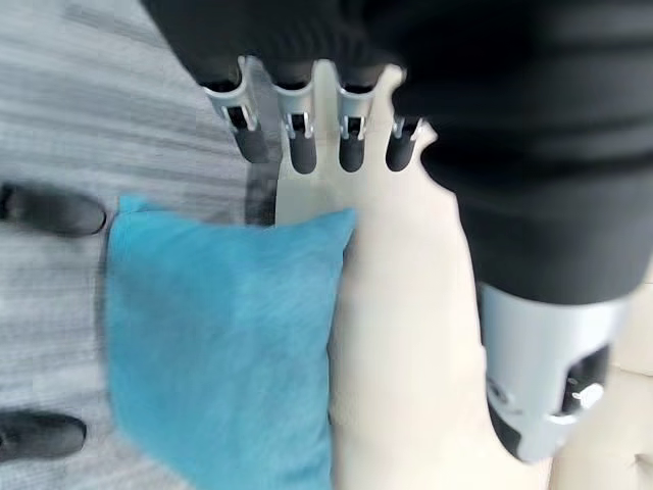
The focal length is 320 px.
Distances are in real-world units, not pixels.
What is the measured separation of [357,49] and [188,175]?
1.892 feet

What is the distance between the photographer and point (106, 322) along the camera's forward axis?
0.515m

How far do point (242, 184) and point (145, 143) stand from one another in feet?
0.551

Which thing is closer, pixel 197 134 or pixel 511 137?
pixel 511 137

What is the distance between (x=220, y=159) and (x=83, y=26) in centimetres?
26.0

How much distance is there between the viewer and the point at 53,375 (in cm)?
48.7

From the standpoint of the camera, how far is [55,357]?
487 mm

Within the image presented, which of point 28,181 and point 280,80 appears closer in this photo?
point 280,80

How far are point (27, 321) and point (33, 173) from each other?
8.44 inches

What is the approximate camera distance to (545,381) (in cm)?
6.7

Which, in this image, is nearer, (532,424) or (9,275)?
(532,424)

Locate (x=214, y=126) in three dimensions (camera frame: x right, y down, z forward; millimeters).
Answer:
(-215, -249, 580)

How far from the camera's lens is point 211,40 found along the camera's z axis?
7.4 cm

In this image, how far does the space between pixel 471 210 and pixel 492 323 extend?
0.086ft

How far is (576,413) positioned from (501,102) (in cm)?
6.6

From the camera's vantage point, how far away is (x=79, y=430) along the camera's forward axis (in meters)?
0.493

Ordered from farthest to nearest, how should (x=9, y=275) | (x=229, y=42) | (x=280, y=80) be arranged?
(x=9, y=275) → (x=280, y=80) → (x=229, y=42)

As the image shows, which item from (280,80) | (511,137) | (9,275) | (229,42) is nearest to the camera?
(511,137)

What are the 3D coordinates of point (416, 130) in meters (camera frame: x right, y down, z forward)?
(0.037, -0.059, 0.141)

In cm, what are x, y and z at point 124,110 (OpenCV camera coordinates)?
(-33.1, -24.2, 50.9)

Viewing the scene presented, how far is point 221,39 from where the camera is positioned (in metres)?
0.073

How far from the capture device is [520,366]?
0.069 metres

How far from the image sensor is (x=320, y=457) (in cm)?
34.1
